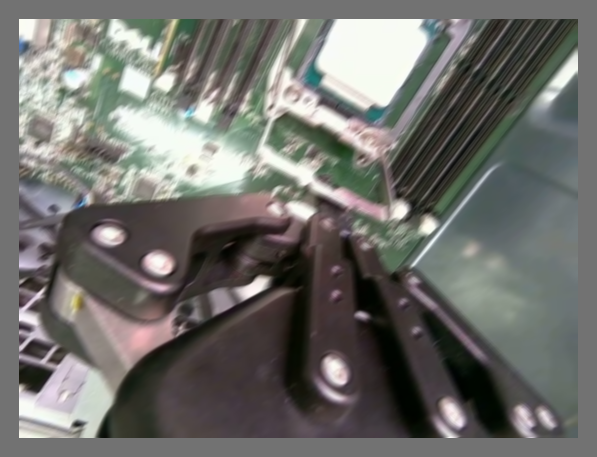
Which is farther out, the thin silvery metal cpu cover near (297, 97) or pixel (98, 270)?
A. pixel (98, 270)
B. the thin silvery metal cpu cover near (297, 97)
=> B
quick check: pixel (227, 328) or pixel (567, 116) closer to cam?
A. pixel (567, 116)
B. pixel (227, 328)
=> B
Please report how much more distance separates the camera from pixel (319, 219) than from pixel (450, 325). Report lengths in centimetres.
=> 2.1 cm
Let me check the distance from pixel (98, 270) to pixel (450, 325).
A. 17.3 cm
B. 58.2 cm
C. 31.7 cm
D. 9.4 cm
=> D
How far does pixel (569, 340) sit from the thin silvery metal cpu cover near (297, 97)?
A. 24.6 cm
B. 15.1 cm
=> B
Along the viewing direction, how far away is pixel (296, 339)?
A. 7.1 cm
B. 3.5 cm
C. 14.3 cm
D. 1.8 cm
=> A
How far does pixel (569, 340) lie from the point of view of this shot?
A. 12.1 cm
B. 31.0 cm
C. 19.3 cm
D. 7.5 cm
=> A
